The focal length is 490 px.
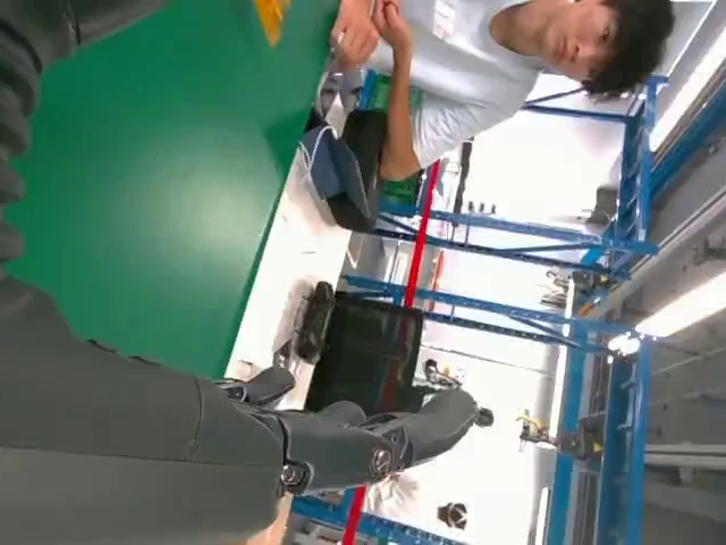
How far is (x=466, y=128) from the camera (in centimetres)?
117.1

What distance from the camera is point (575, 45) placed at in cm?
90.5

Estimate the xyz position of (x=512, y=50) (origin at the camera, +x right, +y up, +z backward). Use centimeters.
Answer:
(31.0, 46.2, -102.3)

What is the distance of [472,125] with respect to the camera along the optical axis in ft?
3.823

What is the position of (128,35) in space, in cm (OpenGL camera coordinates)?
(-21.5, 21.7, -44.5)

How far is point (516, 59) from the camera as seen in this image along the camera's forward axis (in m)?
1.035

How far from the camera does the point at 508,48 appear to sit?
101.4 cm

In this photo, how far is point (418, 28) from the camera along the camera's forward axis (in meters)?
1.057

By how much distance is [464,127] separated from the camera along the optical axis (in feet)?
3.839

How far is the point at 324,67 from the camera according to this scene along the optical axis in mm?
966

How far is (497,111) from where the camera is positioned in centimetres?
113.6
